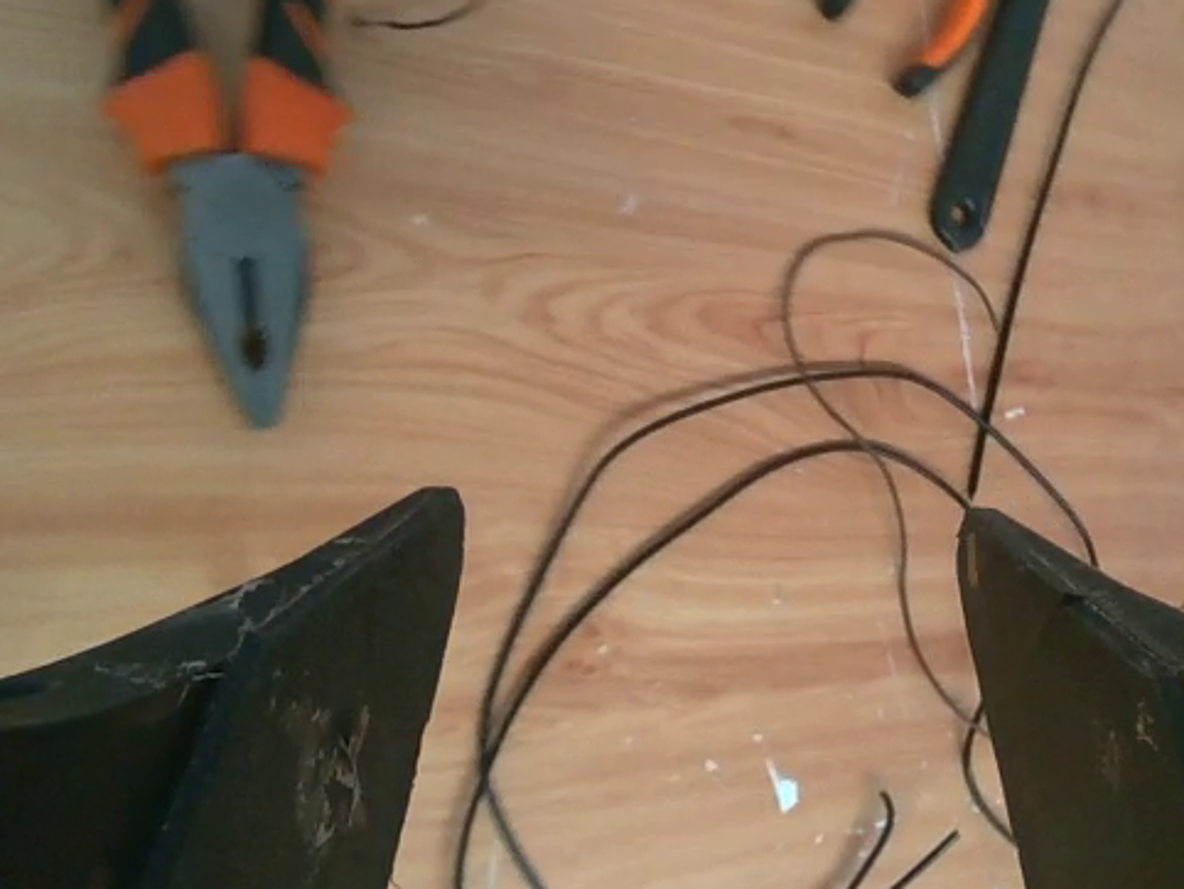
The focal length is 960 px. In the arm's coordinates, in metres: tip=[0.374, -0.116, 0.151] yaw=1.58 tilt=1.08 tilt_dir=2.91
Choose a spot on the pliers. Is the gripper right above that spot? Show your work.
Pliers: at (239, 182)
Spot straight below the gripper: (512, 529)
Offset right in the image ~ -0.078 m
Offset up in the image ~ 0.082 m
Image right, in the arm's axes = (cos(yaw), sin(yaw)) = (cos(1.58), sin(1.58)) = (-0.009, 1.000)
Image up, in the arm's axes = (-sin(yaw), cos(yaw)) = (-1.000, -0.009)
Move = offset right * image right + offset up * image up = -0.078 * (-0.009, 1.000) + 0.082 * (-1.000, -0.009) = (-0.081, -0.079) m
Goal = tip + move = (0.374, -0.116) + (-0.081, -0.079) = (0.293, -0.195) m
Length of the move = sqrt((-0.081)**2 + (-0.079)**2) = 0.113 m
Lined up (within 0.02 m)? 0.113 >= 0.02, so no
